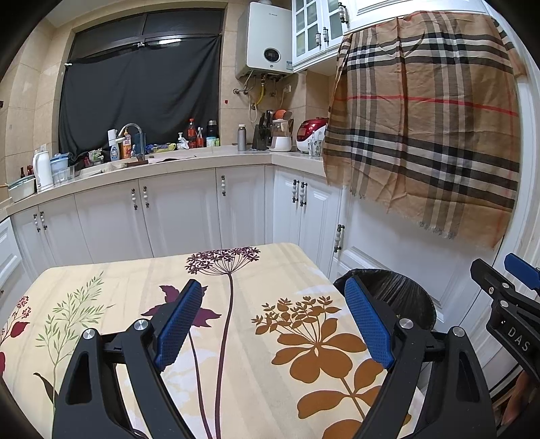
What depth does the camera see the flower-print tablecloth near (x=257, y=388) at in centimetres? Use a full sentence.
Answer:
The depth of the flower-print tablecloth near (x=257, y=388) is 18.7 cm.
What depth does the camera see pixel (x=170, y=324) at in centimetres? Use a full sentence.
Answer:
The depth of pixel (x=170, y=324) is 7.4 cm.
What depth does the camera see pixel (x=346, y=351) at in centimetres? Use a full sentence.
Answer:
The depth of pixel (x=346, y=351) is 23.1 cm.
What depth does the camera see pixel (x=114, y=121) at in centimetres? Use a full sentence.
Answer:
The depth of pixel (x=114, y=121) is 111.8 cm.
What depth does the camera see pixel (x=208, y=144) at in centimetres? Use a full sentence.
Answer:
The depth of pixel (x=208, y=144) is 153.8 cm.
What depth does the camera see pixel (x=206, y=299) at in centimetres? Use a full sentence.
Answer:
The depth of pixel (x=206, y=299) is 33.0 cm.
